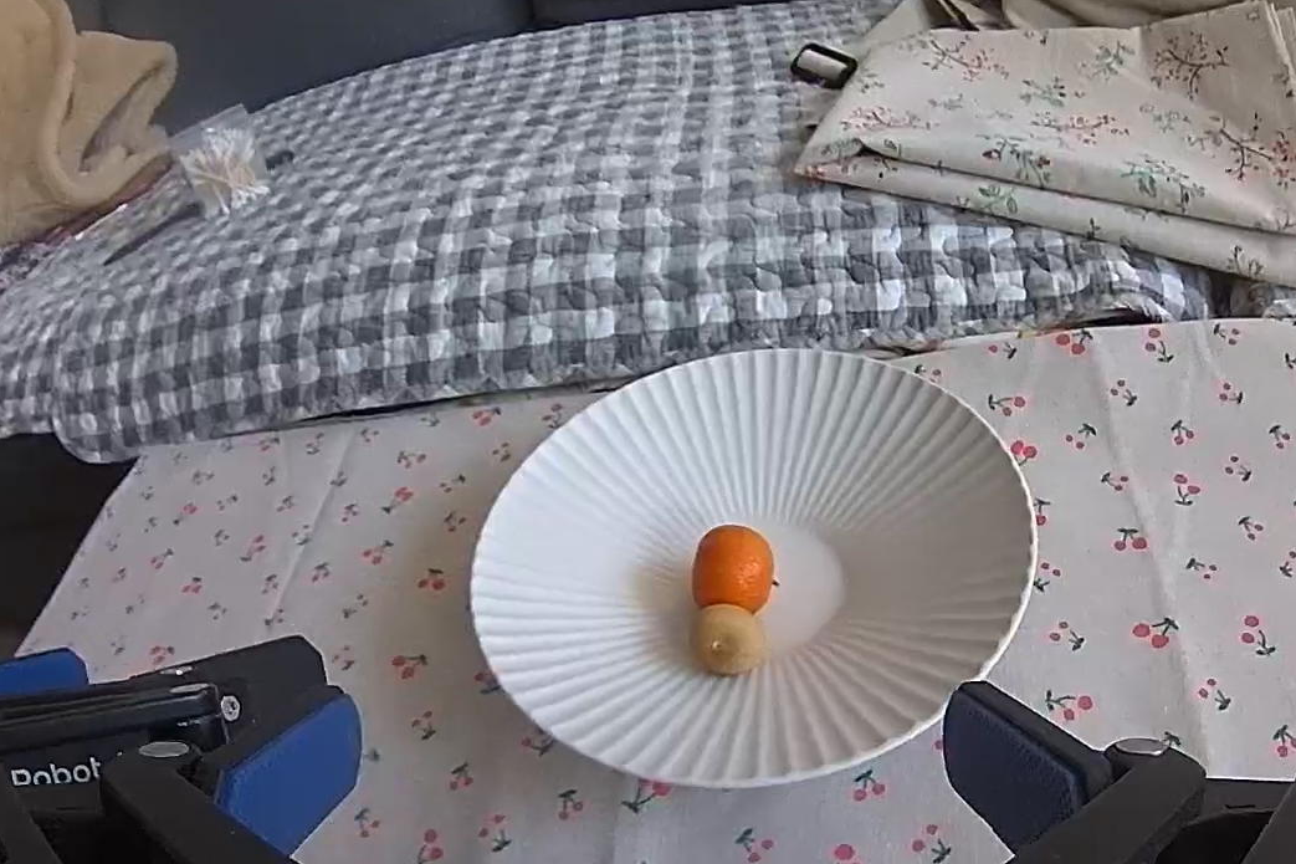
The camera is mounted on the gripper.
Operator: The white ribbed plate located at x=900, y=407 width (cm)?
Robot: 21.1 centimetres
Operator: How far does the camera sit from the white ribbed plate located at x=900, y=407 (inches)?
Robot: 15.1 inches
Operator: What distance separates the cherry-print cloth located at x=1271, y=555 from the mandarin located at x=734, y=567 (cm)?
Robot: 22.4 centimetres
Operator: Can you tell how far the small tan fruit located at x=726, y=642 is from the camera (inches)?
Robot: 12.9 inches
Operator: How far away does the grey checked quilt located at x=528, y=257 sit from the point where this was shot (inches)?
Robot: 20.2 inches
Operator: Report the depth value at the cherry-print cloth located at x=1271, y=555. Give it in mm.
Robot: 318 millimetres
